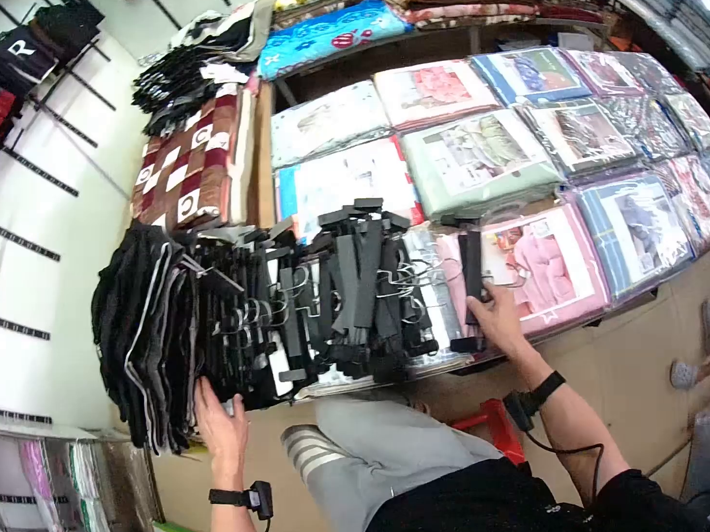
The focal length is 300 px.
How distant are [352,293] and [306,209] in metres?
0.340

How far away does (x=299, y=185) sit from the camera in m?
0.777

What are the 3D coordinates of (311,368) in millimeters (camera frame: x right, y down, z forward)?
(-87, 211, 585)

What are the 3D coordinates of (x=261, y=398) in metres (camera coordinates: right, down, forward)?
(-0.211, 0.308, 0.616)

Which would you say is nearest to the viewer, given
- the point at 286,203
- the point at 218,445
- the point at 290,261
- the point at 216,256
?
the point at 218,445

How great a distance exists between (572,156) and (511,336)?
1.704ft

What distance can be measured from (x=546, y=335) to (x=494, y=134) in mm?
502

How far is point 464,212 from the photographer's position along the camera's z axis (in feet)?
1.969

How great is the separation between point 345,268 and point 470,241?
0.920 feet

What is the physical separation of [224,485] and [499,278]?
64.6cm

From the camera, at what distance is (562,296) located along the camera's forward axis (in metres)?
0.513

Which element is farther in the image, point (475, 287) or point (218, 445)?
point (475, 287)

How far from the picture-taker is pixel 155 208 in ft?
2.496

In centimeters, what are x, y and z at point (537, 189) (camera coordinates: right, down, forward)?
(44.5, -18.3, 60.4)

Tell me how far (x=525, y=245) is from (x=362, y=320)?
402mm

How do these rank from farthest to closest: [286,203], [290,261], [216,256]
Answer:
1. [286,203]
2. [290,261]
3. [216,256]

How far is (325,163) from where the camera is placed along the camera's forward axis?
0.792 m

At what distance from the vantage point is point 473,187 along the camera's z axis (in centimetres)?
64.3

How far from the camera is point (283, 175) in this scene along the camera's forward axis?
81.2cm

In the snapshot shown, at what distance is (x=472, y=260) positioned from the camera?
22.66 inches

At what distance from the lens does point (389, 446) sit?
0.506 metres

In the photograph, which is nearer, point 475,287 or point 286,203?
point 475,287
